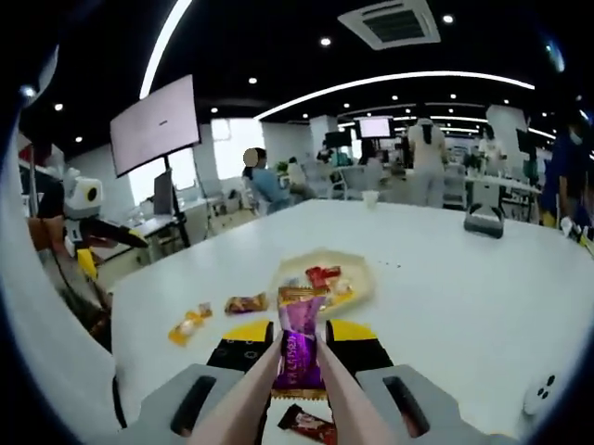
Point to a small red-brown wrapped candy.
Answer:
(306, 424)

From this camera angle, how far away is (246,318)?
32.0 cm

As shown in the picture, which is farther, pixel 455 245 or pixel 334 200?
pixel 334 200

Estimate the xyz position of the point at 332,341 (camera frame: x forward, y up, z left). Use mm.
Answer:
(80, -53, -15)

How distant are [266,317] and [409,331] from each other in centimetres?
24.1

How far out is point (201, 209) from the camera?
205.4cm

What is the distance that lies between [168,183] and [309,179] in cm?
205.9

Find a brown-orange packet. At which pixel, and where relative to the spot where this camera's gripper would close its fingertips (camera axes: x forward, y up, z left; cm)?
(246, 303), offset (21.0, -8.3, 11.1)

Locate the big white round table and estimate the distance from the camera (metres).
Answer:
(446, 279), 0.319 metres

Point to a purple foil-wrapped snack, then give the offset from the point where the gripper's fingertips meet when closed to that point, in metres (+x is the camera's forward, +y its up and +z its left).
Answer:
(299,352), offset (-0.036, -0.011, 0.012)

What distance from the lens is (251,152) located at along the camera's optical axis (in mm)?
1837

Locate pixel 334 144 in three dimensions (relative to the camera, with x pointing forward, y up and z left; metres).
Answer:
(3.690, 1.735, -0.699)

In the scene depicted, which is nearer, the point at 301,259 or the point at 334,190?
the point at 301,259

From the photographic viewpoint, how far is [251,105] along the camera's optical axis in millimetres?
3942

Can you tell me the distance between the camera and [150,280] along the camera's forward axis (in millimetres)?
474

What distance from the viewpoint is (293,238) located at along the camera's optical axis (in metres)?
0.656

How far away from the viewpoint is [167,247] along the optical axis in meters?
2.615

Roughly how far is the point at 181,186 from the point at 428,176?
4864 mm

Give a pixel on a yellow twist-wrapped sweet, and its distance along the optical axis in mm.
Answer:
[188, 326], 280 mm

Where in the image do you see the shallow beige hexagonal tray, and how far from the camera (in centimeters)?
(357, 287), 34.2 centimeters

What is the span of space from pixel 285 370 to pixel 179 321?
1.132 feet

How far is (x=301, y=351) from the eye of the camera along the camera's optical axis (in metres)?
0.092
